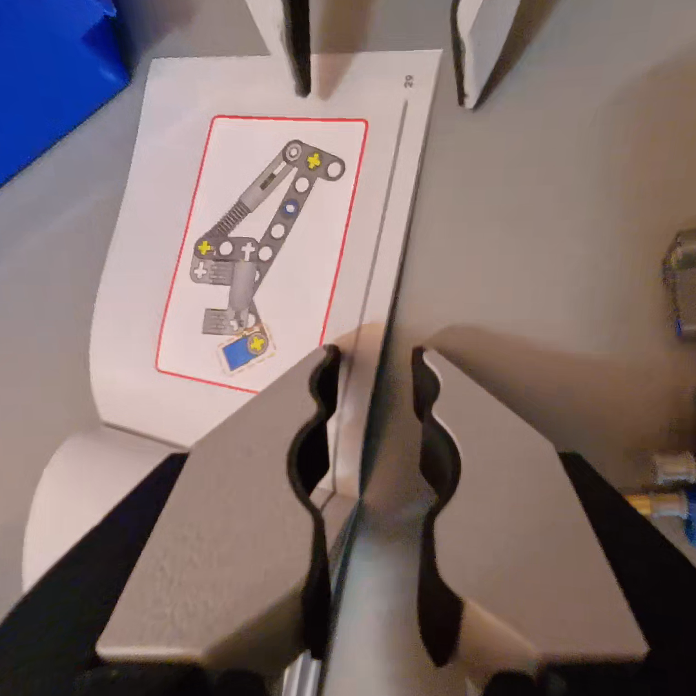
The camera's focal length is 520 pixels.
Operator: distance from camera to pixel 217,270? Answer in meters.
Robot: 0.176 m
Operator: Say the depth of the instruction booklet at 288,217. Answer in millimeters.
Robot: 171 mm
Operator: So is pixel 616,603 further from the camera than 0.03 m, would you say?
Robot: yes
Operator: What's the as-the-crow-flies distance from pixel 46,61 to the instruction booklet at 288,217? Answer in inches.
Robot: 3.6 in
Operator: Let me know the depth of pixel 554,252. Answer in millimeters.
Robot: 143 mm
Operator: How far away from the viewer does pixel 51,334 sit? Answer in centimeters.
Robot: 21.2 cm
